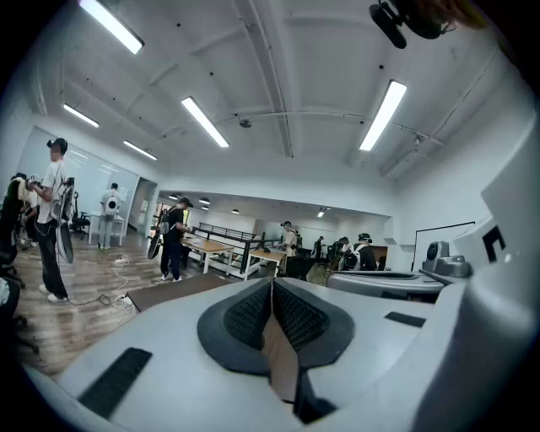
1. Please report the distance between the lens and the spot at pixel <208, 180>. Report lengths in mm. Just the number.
3710
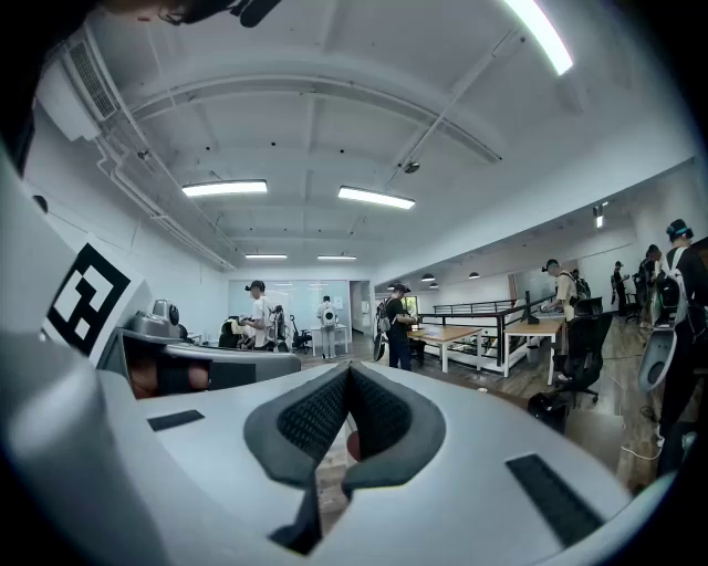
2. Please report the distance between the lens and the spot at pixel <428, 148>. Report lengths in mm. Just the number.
2087
